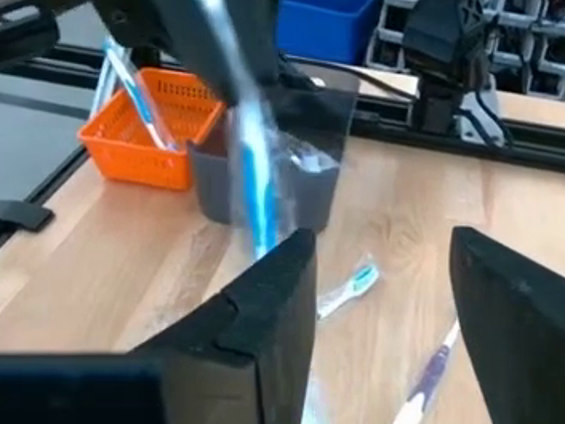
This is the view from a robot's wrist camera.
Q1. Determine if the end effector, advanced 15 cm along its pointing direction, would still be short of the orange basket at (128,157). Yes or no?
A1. Yes

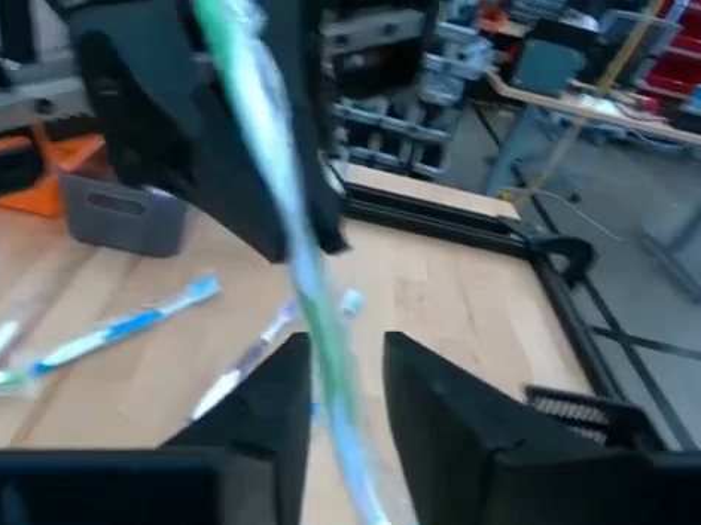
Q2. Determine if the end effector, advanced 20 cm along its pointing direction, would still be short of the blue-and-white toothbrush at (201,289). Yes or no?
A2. Yes

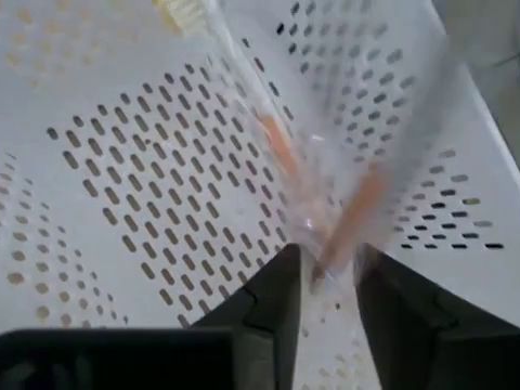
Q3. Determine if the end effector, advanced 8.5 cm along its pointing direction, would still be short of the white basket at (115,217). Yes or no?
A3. No

